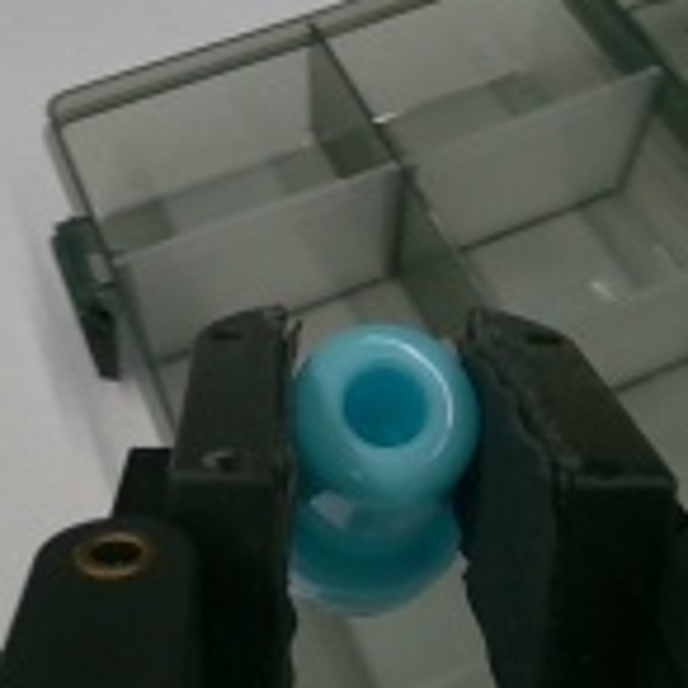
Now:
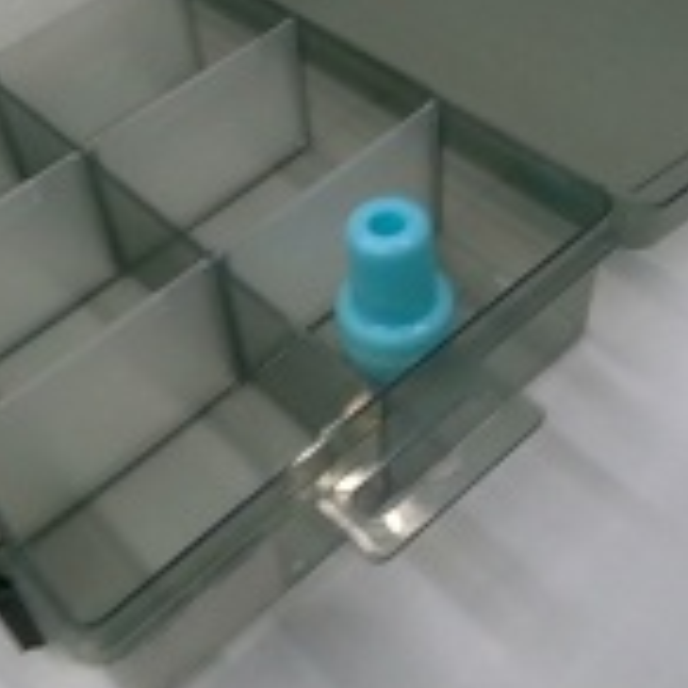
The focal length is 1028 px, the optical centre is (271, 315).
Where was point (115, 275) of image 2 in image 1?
hidden
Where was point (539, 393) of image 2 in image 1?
out of view
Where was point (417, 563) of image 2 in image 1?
out of view
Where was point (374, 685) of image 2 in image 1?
out of view
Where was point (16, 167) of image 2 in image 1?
[389, 258]
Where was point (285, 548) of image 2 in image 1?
out of view
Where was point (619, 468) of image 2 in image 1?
out of view
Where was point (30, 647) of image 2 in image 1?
out of view
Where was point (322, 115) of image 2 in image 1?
out of view
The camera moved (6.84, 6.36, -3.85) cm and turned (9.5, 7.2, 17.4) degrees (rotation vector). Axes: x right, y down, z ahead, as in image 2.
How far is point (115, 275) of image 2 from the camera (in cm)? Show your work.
Same point in image 1: hidden, so can't triangulate
Depth by eye ≈ 25.9 cm
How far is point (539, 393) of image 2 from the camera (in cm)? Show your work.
Same point in image 1: out of view, so can't triangulate
Depth by eye ≈ 22.5 cm
